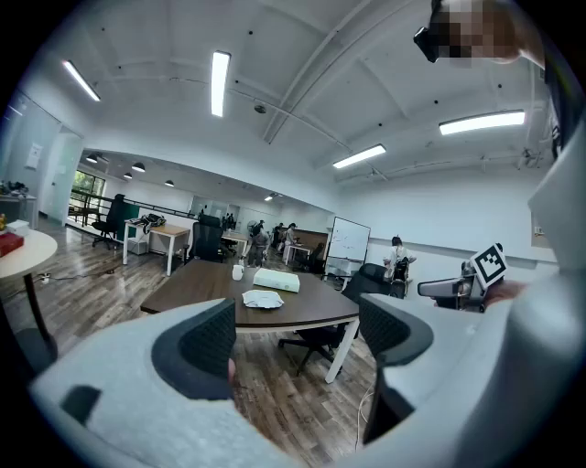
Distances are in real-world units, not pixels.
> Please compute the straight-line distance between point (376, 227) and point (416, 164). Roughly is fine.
My estimate is 180 cm.
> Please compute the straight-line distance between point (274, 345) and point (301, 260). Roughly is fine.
My estimate is 339 cm.
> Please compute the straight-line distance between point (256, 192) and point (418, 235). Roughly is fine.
My estimate is 537 cm.
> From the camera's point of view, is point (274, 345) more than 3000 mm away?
no
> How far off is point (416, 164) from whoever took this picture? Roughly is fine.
Approximately 228 cm.
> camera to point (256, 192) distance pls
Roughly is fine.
Point (256, 192) sits about 529 cm away.
